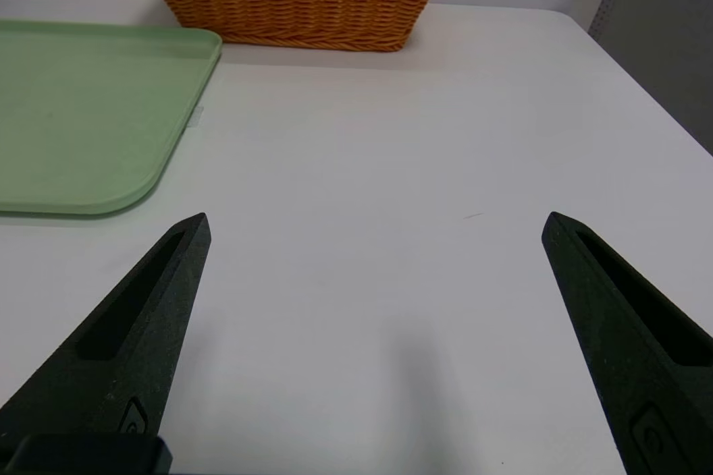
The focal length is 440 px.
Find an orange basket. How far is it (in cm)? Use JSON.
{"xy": [317, 24], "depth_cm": 41.7}
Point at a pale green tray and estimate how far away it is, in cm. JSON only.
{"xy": [46, 105], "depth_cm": 33.6}
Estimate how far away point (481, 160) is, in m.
0.314
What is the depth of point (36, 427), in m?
0.061
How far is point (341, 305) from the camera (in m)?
0.220
